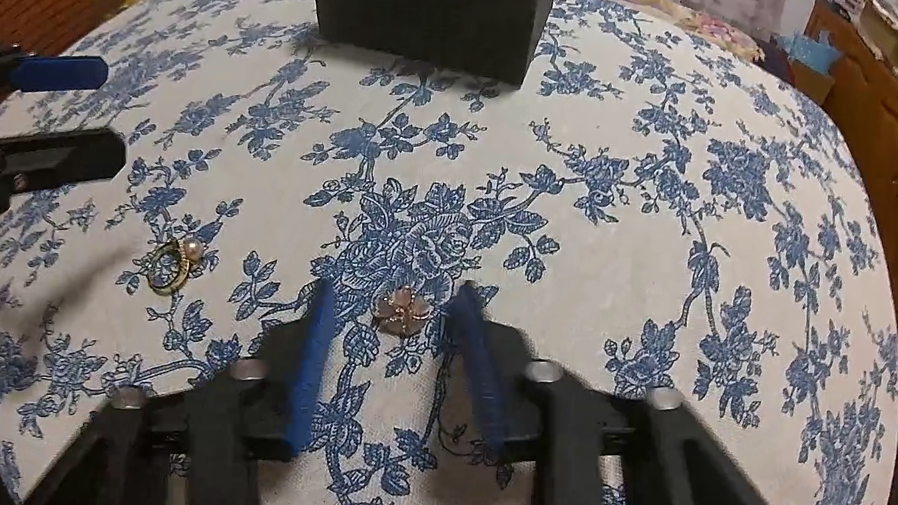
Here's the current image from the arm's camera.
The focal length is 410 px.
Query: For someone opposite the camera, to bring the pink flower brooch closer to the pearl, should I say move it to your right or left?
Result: right
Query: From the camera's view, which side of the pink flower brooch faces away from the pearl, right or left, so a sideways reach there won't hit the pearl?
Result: right
